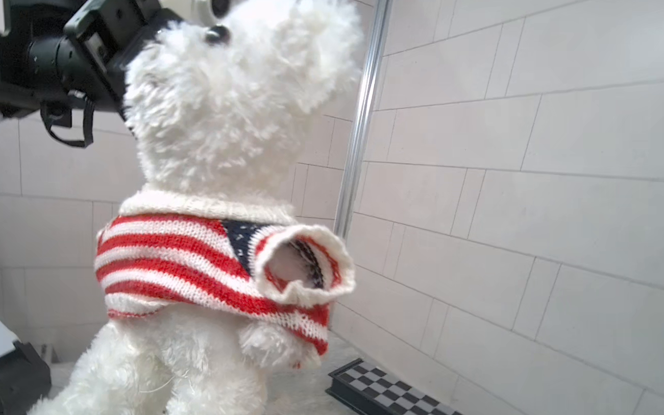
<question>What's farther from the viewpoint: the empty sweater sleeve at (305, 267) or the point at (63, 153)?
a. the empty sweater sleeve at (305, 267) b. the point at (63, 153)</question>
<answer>b</answer>
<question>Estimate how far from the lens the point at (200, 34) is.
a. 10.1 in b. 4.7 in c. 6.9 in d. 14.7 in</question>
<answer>c</answer>
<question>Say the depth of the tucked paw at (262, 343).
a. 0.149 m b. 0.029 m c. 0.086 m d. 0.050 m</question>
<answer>a</answer>
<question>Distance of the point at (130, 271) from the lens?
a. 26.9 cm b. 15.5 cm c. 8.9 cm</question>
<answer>b</answer>
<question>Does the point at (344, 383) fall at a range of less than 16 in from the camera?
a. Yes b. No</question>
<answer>b</answer>
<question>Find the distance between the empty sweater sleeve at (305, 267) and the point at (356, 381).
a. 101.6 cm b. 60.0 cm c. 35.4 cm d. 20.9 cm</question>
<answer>b</answer>
